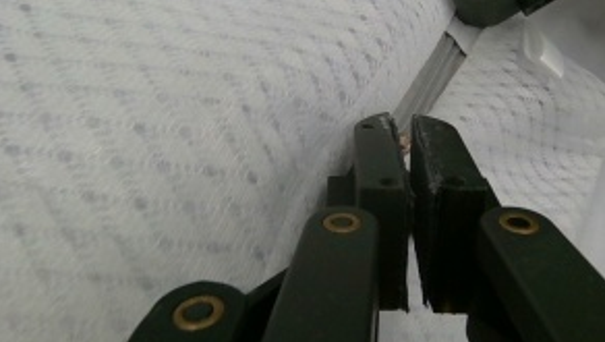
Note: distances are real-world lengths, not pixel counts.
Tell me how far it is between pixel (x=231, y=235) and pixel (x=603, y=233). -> roughly 5.6 inches
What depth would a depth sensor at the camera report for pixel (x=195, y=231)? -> roughly 4.3 inches
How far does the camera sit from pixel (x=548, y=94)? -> roughly 6.0 inches
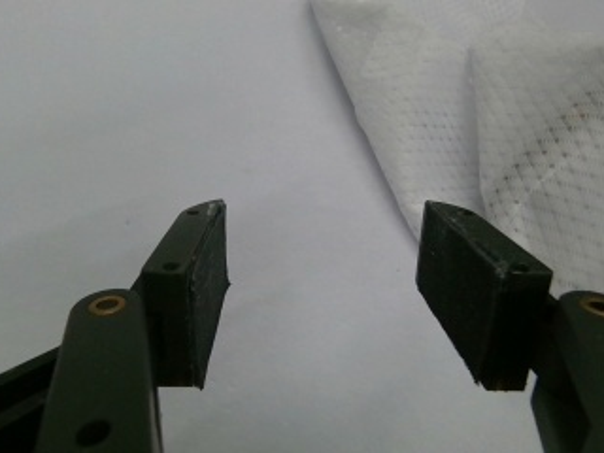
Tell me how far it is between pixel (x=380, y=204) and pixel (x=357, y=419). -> roughly 3.8 inches
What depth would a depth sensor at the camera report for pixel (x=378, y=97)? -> roughly 9.2 inches
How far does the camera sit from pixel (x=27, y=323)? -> roughly 5.3 inches
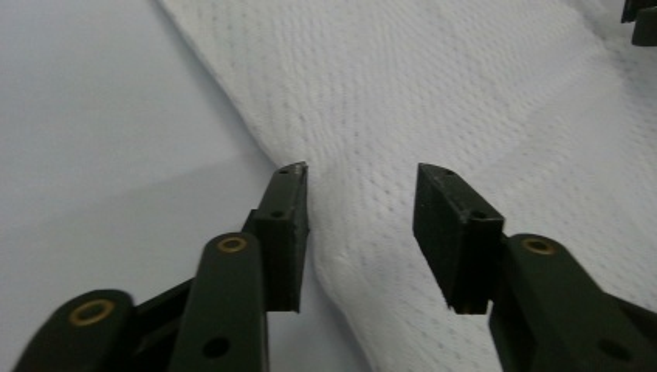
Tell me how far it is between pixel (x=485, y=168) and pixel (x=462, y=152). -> roughly 0.6 inches
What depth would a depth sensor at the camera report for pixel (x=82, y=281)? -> roughly 3.9 inches
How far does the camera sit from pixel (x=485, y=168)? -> roughly 6.5 inches
